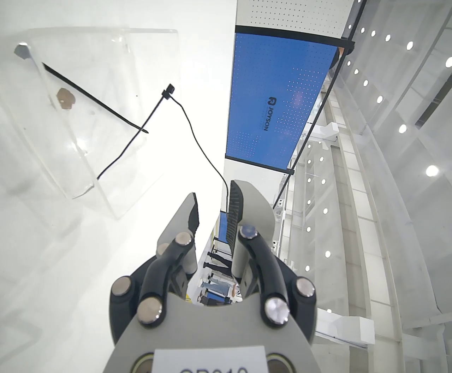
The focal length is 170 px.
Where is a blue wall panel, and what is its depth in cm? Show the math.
Position in the image: (279, 102)
Endpoints: (268, 165), (286, 38)
Span in pixels = sqrt((286 - 268)^2 + (165 - 38)^2) = 128 px
Physical span: about 146.9 cm
Distance from the camera = focal length * physical span / span in pixels = 170 * 146.9 / 128 = 195.1 cm
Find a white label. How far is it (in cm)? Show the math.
Position in the image: (212, 359)
Endpoints: (153, 359), (266, 359)
Span in pixels = 266 - 153 = 113 px
Physical span: about 3.2 cm
Distance from the camera = focal length * physical span / span in pixels = 170 * 3.2 / 113 = 4.8 cm
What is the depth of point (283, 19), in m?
1.265
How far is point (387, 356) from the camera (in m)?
2.707
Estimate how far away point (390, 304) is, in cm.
331.6
